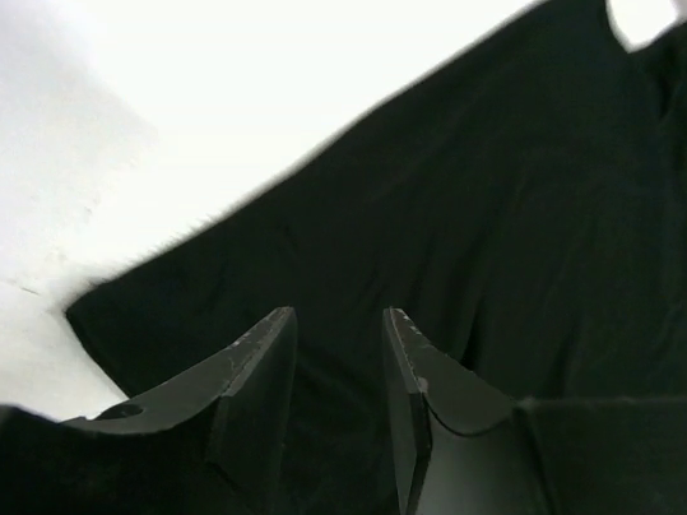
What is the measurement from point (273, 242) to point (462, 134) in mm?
147

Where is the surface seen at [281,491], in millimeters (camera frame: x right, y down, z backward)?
(-29, 110, -231)

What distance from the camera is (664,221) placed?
0.445 m

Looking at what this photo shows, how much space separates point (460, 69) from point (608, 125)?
0.170 metres

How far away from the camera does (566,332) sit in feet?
1.160

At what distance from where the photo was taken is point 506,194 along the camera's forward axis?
0.327m

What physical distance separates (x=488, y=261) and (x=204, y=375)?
25.0 cm

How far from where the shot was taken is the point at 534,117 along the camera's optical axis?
1.149 feet

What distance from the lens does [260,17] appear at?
0.242 metres

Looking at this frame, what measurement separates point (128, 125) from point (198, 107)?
0.104 feet

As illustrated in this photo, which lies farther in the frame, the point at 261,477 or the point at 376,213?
the point at 376,213

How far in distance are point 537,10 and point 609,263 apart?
201 mm

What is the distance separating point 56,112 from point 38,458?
0.190 m

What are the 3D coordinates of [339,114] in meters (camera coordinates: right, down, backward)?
(-0.002, -0.076, -0.264)

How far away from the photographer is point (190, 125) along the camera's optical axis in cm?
21.9

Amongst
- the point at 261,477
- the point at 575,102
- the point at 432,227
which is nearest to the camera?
the point at 261,477

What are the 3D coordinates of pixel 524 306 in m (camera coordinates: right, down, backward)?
(0.121, 0.033, -0.329)

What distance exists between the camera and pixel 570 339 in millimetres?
356

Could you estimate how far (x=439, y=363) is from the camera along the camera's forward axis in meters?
0.096

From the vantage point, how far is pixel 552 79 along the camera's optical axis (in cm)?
36.5

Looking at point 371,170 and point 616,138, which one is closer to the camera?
point 371,170

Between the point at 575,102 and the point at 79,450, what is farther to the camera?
the point at 575,102

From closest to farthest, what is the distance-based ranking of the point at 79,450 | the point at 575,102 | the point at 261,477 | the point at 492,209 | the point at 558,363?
the point at 79,450
the point at 261,477
the point at 492,209
the point at 558,363
the point at 575,102
